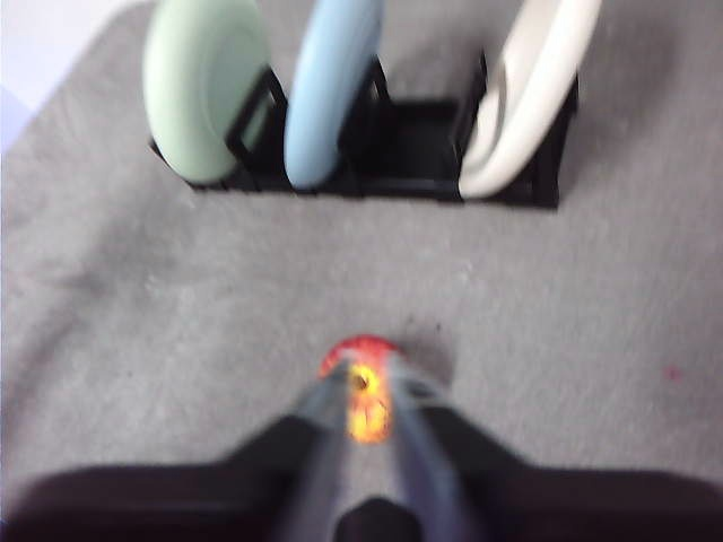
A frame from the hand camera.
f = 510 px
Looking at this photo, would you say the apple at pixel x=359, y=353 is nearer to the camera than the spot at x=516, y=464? Nope
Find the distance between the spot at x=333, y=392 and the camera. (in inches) About 4.2 in.
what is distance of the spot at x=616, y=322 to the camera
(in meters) It's 0.354 m away.
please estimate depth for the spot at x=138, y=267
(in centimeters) Estimated at 55.7 cm.
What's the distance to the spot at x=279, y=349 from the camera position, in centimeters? Depth: 44.0 cm.
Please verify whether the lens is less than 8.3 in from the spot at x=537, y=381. Nope
